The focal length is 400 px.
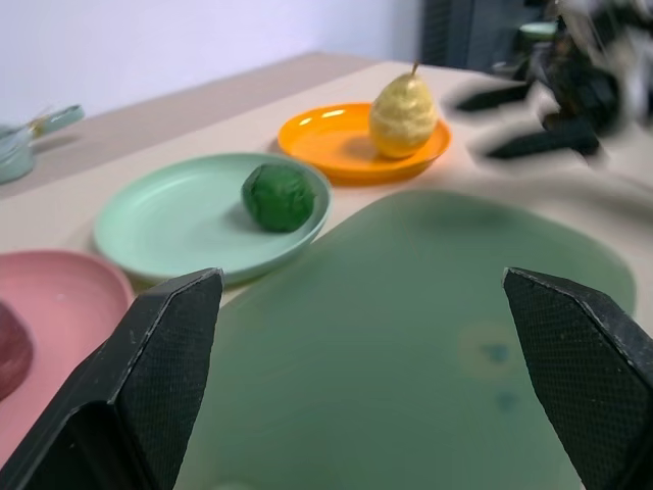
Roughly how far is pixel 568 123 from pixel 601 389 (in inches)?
11.00

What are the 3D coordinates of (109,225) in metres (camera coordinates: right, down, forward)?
(-0.177, -0.017, 0.326)

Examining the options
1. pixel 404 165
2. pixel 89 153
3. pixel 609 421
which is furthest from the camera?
pixel 89 153

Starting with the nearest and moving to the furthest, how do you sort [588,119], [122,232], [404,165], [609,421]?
[609,421] < [588,119] < [122,232] < [404,165]

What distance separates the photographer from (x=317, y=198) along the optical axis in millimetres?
354

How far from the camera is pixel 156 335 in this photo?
6.6 centimetres

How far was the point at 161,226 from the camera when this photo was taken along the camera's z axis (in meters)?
0.35

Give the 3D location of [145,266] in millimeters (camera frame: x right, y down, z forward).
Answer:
(-132, 15, 293)

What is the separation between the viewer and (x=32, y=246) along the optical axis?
0.33 metres

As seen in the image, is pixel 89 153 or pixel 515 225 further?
pixel 89 153

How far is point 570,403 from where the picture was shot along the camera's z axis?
7.4 centimetres

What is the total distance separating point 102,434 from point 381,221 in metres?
0.30

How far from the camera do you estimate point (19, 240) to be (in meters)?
0.34

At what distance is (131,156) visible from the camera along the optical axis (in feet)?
1.61

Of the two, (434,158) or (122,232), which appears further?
(434,158)

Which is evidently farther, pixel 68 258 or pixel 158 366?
pixel 68 258

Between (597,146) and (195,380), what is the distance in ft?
1.04

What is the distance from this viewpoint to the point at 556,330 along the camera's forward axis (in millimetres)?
78

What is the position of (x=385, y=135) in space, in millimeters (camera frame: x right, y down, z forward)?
(61, -115, 418)

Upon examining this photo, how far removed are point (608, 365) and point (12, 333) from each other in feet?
0.86

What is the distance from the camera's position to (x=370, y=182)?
40.3 cm

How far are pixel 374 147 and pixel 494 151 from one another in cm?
19.6

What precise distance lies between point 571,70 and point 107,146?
522 millimetres
